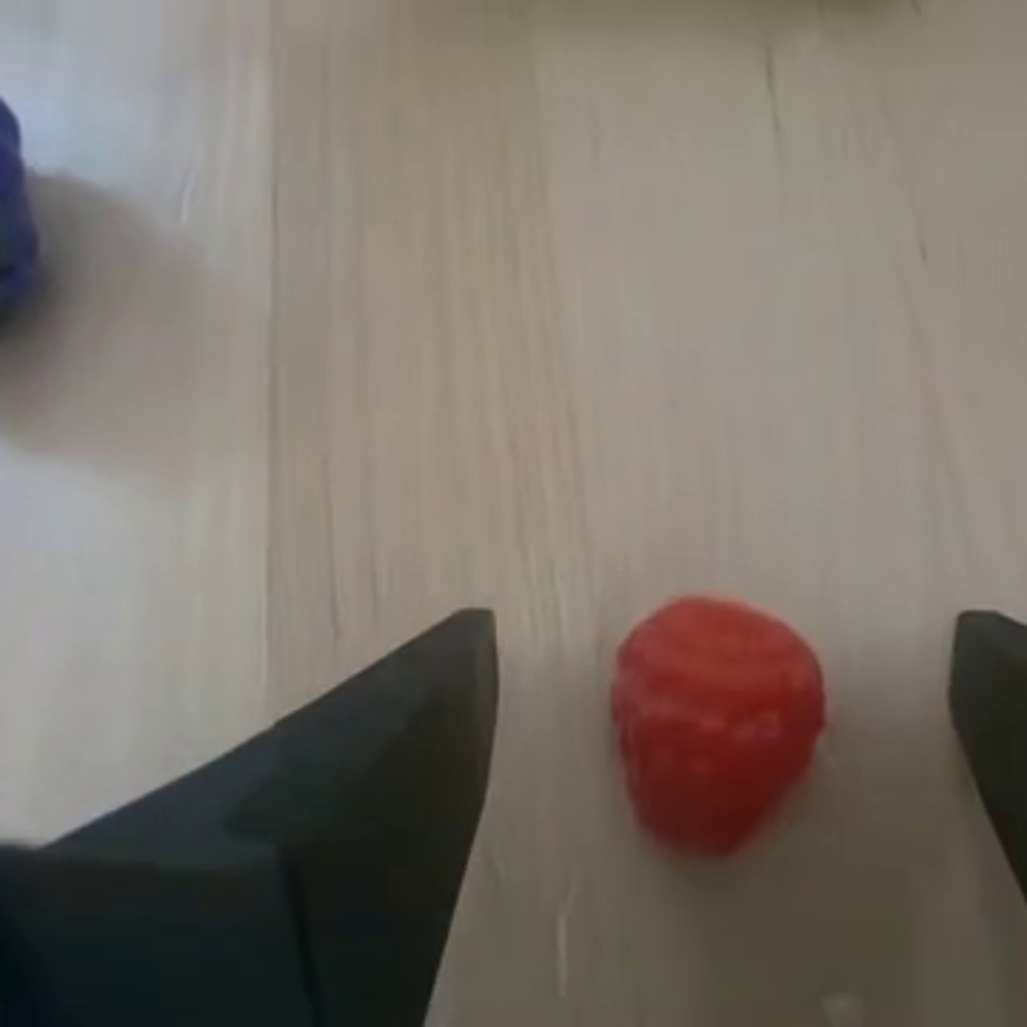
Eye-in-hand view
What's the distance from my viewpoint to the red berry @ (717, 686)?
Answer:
Around 3.8 in.
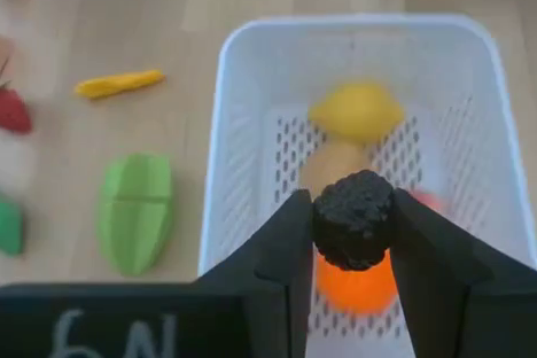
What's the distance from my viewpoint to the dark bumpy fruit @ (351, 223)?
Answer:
Around 3.6 in.
